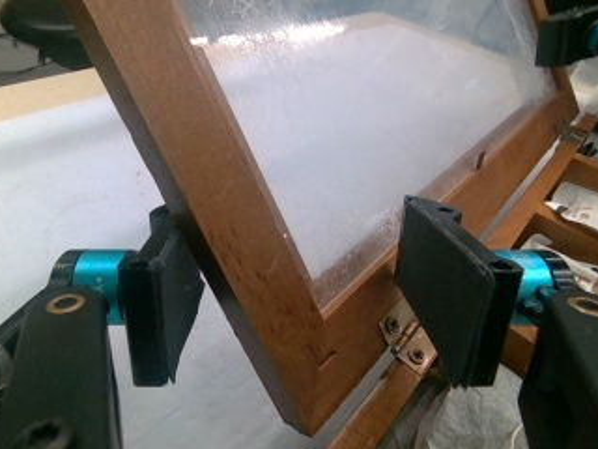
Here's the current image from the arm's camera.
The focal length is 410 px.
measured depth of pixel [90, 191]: 19.9 centimeters.
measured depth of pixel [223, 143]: 7.6 centimeters.
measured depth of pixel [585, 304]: 6.9 centimeters.
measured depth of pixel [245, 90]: 8.9 centimeters.
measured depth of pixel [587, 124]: 23.7 centimeters.
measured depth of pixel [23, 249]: 16.4 centimeters.
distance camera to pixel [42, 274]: 15.8 centimeters.
